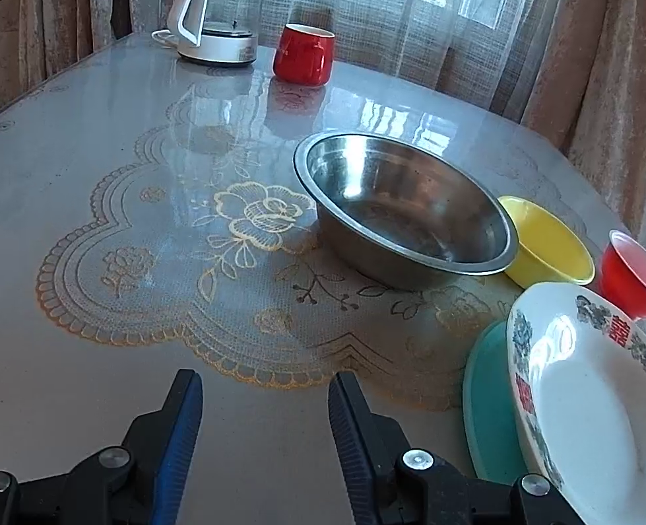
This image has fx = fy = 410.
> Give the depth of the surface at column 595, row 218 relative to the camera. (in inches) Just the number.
21.5
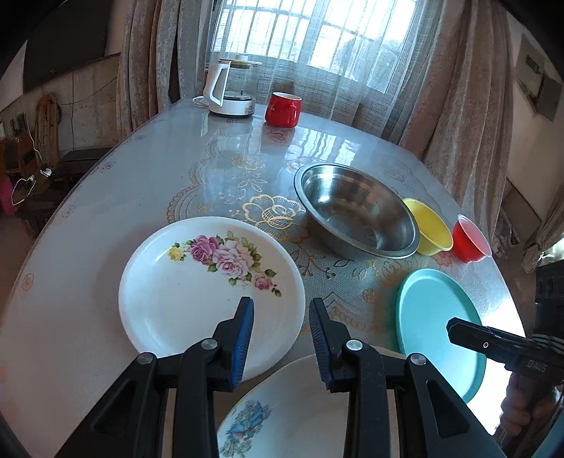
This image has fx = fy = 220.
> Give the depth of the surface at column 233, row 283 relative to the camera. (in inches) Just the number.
7.5
